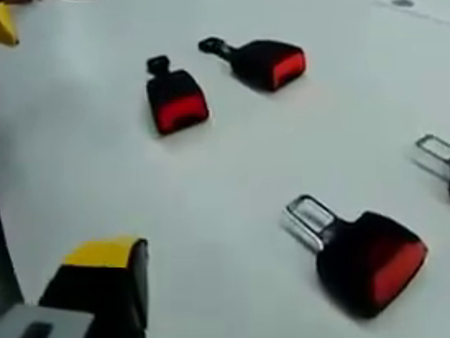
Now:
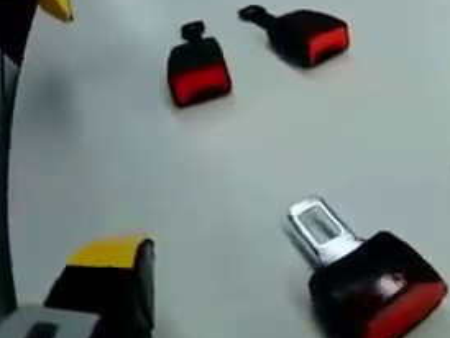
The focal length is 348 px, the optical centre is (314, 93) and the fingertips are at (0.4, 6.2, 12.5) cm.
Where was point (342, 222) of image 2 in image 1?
[330, 212]
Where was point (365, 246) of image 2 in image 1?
[354, 227]
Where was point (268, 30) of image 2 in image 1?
[230, 60]
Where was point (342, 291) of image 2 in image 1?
[345, 261]
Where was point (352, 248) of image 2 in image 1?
[343, 230]
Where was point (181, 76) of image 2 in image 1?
[163, 107]
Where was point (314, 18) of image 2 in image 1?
[273, 47]
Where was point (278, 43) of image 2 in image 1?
[241, 71]
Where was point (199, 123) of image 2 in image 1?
[183, 147]
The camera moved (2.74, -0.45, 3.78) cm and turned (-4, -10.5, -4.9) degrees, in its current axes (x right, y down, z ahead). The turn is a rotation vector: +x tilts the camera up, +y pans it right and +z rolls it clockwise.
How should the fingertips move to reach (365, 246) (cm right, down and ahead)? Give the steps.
Same point in image 1: (354, 227)
Lens distortion: significant, but it mostly cancels in the depth
Corrected for the turn = (354, 227) rotated by (4, 10.5, 4.9) degrees = (408, 210)
Disparity in x = 408 - 365 = 43 px
Pixels from centre = 408 - 314 = 94 px
Depth = (focal length × move right - pixels from centre × move ahead) / disparity = (348 × 2.74 - 94 × 3.78) / 43 = (953.52 - 355.32) / 43 = 598.2 / 43 = 13.9 cm
Right of the camera ≈ 2.2 cm
Down from the camera ≈ 6.6 cm
From the fingertips = (right, down, depth) - fingertips = (2.2, 6.6, 13.9) - (0.4, 6.2, 12.5) = (1.8, 0.4, 1.4) cm
Would closing now pinch that exact spot? maybe
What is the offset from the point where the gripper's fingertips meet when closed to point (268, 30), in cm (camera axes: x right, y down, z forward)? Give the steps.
Same point in image 1: (230, 60)
Lens distortion: small
Corrected for the turn = (230, 60) rotated by (4, 10.5, 4.9) degrees = (299, 32)
Disparity in x = 299 - 268 = 31 px
Pixels from centre = 299 - 314 = -15 px
Depth = (focal length × move right - pixels from centre × move ahead) / disparity = (348 × 2.74 - (-15) × 3.78) / 31 = (953.52 - (-56.7)) / 31 = 1010.22 / 31 = 32.6 cm
Right of the camera = (x - centre x) × depth / focal length = (268 - 314) × 32.6 / 348 = -4.3 cm
Down from the camera = (y - centre y) × depth / focal length = (30 - 93) × 32.6 / 348 = -5.9 cm
From the fingertips = (right, down, depth) - fingertips = (-4.3, -5.9, 32.6) - (0.4, 6.2, 12.5) = (-4.7, -12.1, 20.1) cm
Would closing now pinch that exact spot? no
